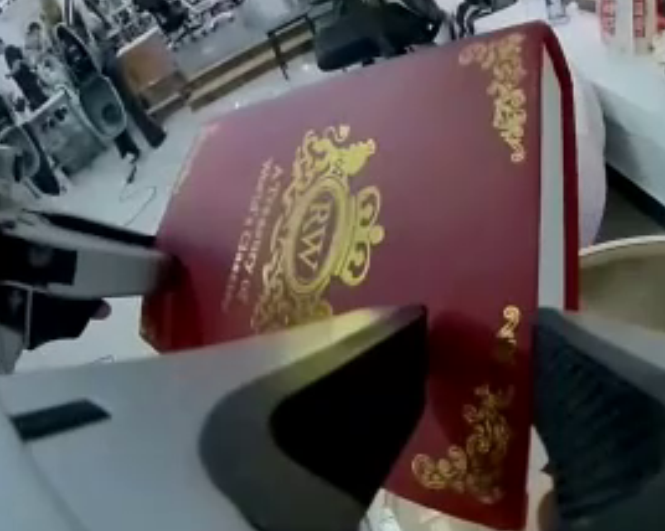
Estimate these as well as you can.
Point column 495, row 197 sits 111 mm from the camera.
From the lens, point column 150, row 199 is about 2542 mm away.
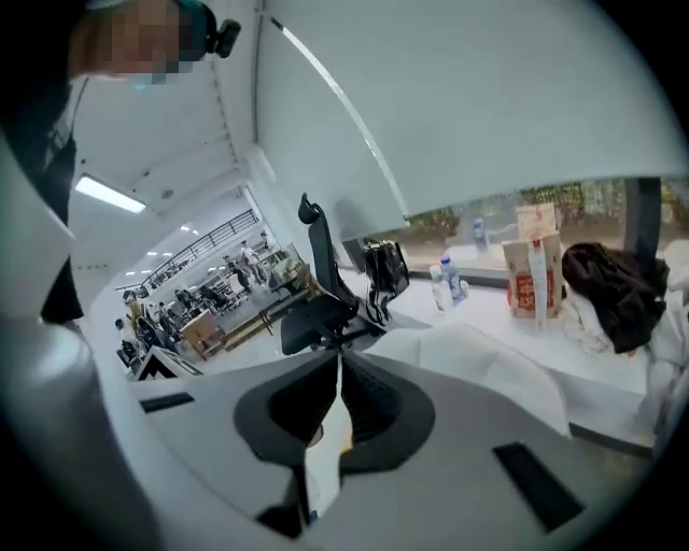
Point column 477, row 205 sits 546 mm from the camera.
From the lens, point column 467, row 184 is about 392 mm away.
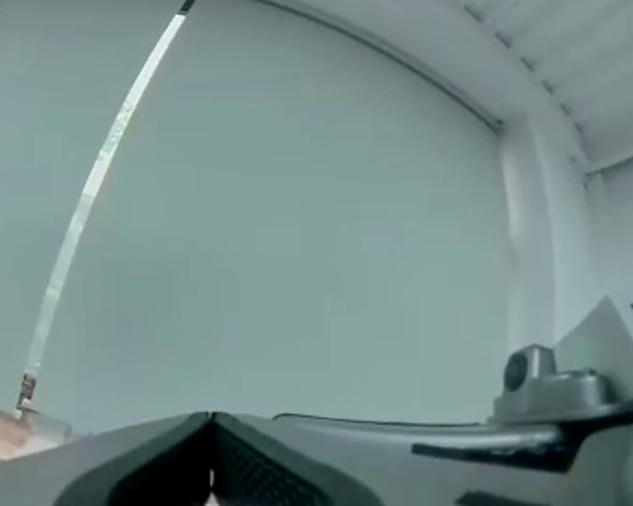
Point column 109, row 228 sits 583 mm from the camera.
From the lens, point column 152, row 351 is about 570 mm away.
